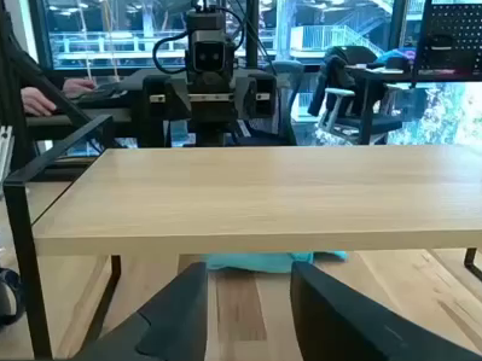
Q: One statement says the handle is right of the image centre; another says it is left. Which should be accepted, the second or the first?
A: the second
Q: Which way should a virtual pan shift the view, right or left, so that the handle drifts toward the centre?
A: left
